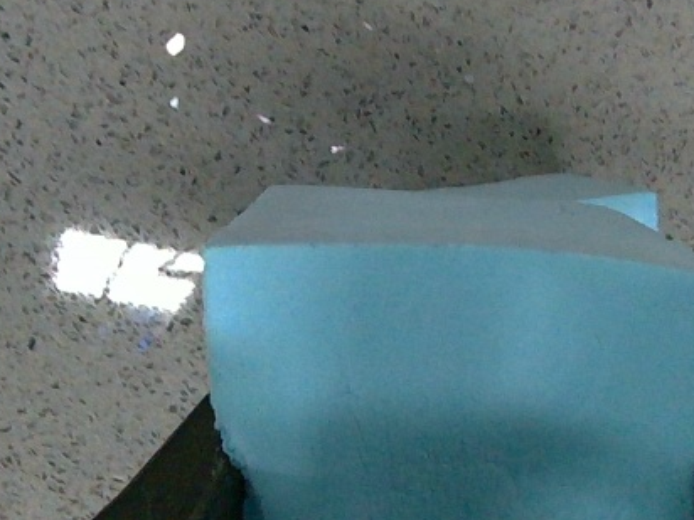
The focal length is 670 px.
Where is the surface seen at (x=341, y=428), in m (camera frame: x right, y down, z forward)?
(-0.001, 0.017, 0.071)

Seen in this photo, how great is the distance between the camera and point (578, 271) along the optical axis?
2.70 inches

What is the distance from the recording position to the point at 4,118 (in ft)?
0.66

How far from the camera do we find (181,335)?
0.22 metres

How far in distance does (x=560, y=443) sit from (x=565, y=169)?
16.7 cm

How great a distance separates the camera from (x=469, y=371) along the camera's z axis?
2.72 inches

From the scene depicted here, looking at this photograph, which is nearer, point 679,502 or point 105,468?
point 679,502

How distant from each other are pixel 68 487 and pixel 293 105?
14.4 cm

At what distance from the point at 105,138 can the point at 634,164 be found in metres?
0.17

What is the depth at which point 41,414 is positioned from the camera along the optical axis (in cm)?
21.9

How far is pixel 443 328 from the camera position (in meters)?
0.07

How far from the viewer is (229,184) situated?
0.21 meters

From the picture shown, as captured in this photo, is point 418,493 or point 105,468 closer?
point 418,493

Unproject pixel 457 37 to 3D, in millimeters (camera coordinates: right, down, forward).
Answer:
(36, -72, 212)

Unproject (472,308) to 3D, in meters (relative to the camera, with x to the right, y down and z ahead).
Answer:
(0.013, 0.005, 0.068)

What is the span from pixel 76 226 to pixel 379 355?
16.6cm

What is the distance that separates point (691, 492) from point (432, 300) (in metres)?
0.04

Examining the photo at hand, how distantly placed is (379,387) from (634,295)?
2.8cm

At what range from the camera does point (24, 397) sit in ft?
0.71

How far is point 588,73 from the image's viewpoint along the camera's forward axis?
0.22m

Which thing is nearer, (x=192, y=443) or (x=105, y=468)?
(x=192, y=443)
